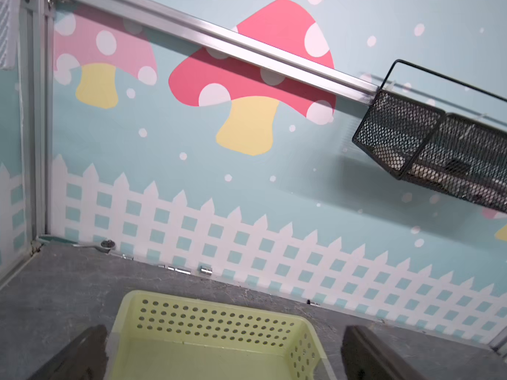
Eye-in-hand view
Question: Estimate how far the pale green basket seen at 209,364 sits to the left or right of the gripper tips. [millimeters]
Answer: left 18

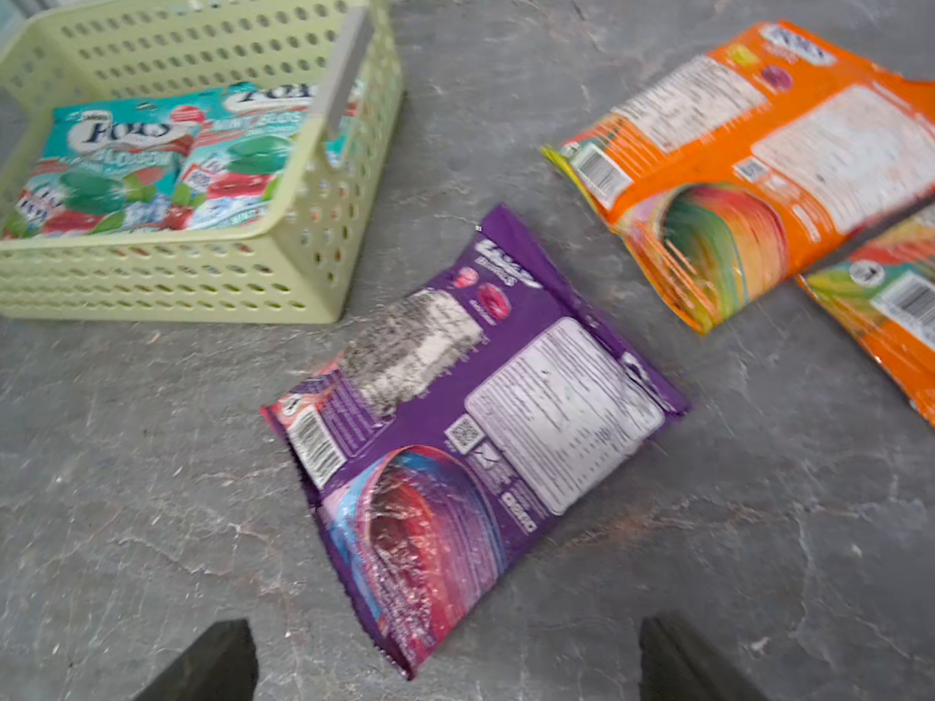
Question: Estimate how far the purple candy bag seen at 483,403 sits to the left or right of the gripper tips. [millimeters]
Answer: right 15

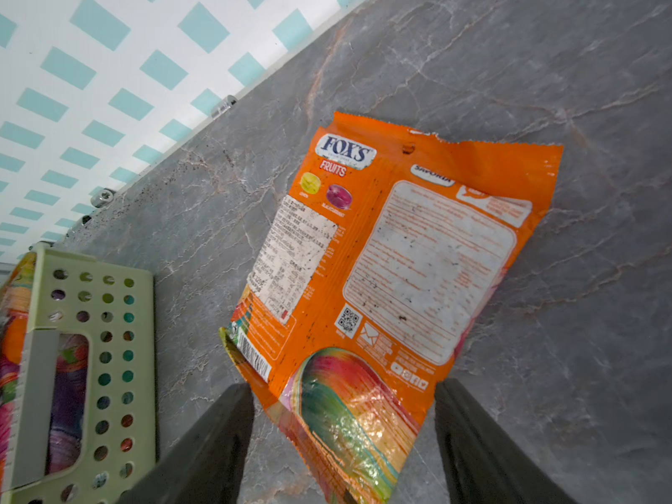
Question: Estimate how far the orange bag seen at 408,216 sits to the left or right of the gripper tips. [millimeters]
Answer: right 31

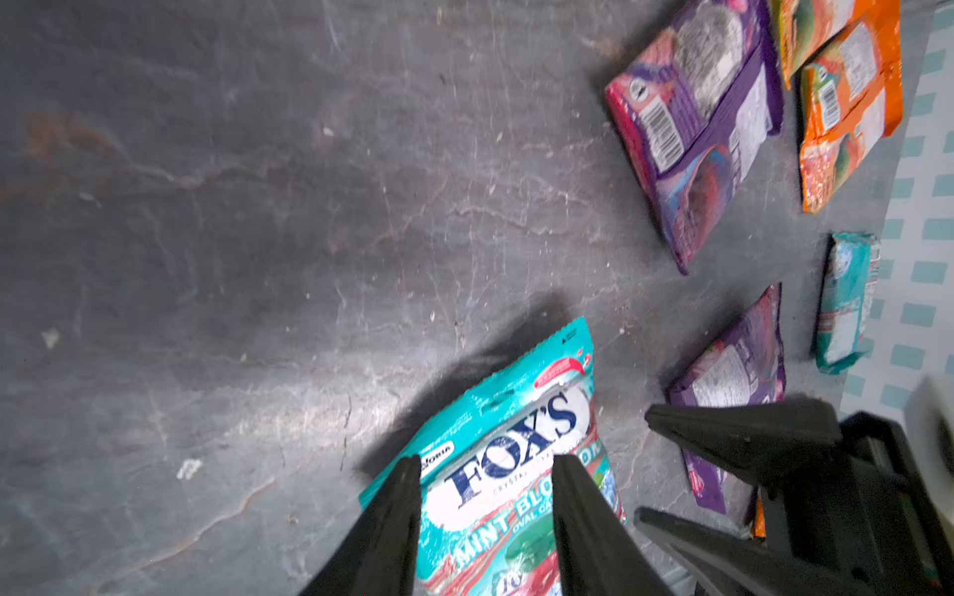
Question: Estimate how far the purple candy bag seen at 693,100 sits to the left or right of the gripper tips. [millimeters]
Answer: right 124

